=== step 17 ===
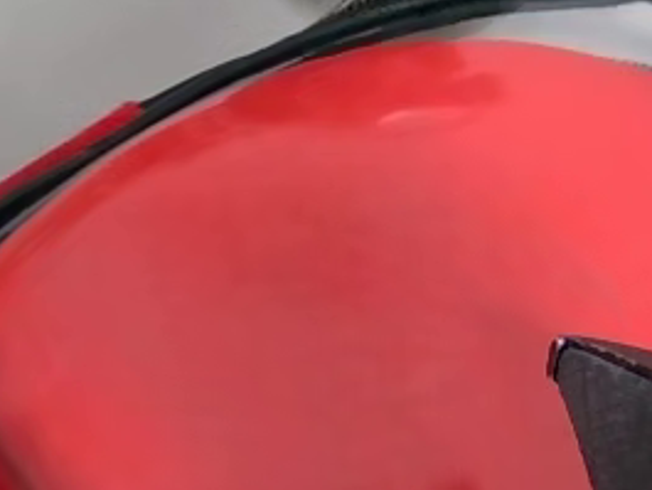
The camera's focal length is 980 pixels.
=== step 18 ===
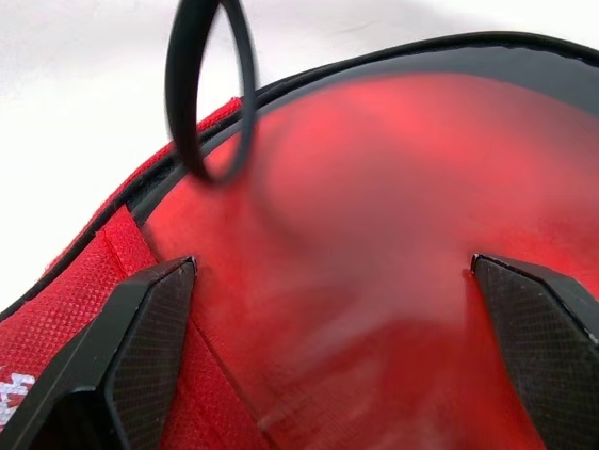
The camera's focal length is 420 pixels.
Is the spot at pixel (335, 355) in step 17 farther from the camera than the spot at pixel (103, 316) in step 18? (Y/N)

Y

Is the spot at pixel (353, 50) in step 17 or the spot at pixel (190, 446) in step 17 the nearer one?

the spot at pixel (190, 446) in step 17

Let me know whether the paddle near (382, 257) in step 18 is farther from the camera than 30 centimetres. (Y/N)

N

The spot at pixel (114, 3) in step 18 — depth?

18.5 centimetres

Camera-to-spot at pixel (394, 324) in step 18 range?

9.6 centimetres

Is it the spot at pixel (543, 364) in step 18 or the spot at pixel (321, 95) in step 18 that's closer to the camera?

the spot at pixel (543, 364) in step 18

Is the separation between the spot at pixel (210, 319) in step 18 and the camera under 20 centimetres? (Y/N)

Y

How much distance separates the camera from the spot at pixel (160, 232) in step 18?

10.6 centimetres

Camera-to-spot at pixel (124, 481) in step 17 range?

10.0 centimetres

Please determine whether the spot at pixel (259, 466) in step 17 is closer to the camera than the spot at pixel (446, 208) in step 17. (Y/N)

Y

